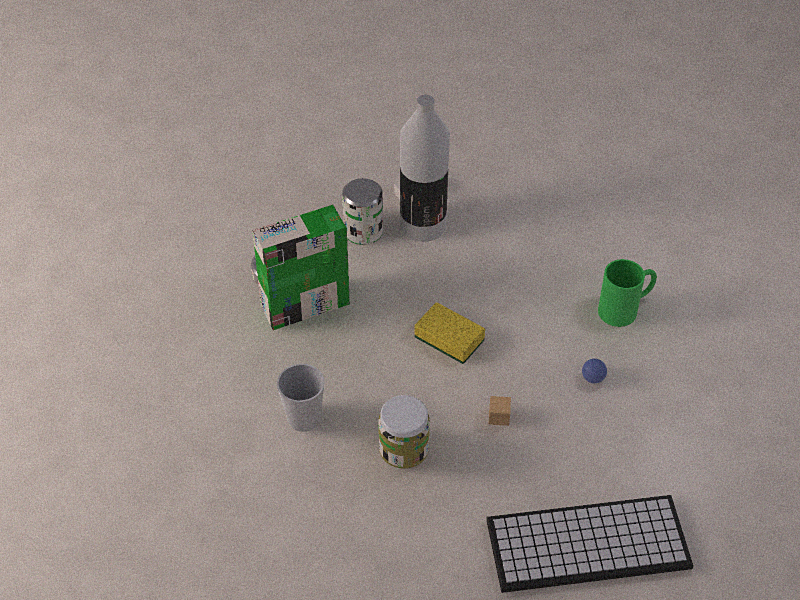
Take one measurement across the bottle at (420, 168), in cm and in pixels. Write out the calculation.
True span ≈ 8.6 cm
Endpoints: (400, 168), (448, 168)
Apparent span = 448 − 400 = 48 px
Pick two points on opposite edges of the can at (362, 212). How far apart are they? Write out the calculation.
True span ≈ 12.4 cm
Endpoints: (362, 178), (362, 244)
Apparent span = 244 − 178 = 66 px
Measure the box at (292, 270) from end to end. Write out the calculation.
True span ≈ 16.0 cm
Endpoints: (258, 281), (347, 253)
Apparent span = √((347 − 258)² + (281 − 253)²) = 93 px
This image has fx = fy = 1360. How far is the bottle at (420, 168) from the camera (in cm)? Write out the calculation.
Distance = focal length × true span / apparent span = 1360 × 8.6 / 48 = 243.7 cm
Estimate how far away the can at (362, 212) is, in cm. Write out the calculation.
Distance = focal length × true span / apparent span = 1360 × 12.4 / 66 = 255.5 cm
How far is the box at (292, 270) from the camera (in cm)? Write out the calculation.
Distance = focal length × true span / apparent span = 1360 × 16.0 / 93 = 234.0 cm
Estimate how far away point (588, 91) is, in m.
2.83
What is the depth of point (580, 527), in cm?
213.8
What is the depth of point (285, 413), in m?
2.26
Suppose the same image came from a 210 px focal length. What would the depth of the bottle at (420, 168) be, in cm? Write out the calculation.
Distance = focal length × true span / apparent span = 210 × 8.6 / 48 = 37.6 cm
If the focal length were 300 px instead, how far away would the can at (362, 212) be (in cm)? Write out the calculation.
Distance = focal length × true span / apparent span = 300 × 12.4 / 66 = 56.4 cm
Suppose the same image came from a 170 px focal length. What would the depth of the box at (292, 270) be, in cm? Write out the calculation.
Distance = focal length × true span / apparent span = 170 × 16.0 / 93 = 29.2 cm
